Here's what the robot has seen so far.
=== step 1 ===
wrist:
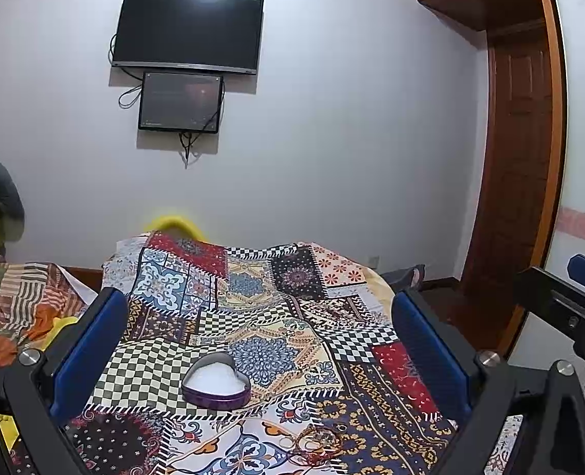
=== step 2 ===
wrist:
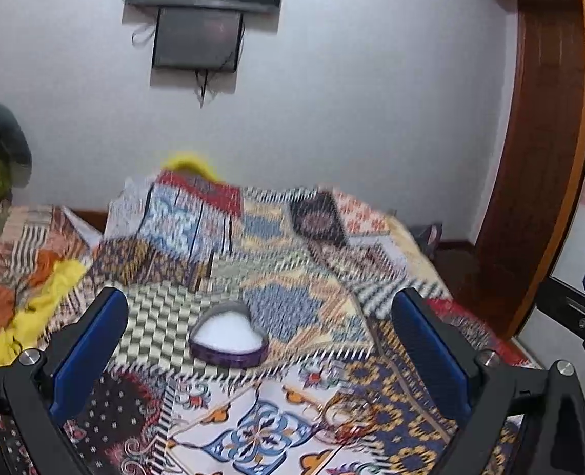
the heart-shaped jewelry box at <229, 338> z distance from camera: 0.4 m
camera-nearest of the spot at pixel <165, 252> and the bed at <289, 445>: the bed at <289, 445>
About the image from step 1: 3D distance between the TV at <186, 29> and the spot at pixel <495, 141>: 2.1 m
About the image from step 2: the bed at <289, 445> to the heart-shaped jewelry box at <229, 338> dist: 0.2 m
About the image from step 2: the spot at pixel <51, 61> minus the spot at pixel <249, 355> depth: 0.7 m
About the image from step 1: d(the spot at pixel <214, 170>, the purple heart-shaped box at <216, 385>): 1.3 m
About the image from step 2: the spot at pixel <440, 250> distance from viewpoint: 2.2 m
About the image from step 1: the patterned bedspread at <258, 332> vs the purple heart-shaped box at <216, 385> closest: the purple heart-shaped box
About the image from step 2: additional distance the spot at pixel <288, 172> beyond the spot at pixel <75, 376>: 1.6 m
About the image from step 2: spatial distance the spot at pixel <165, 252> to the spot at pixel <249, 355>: 0.3 m
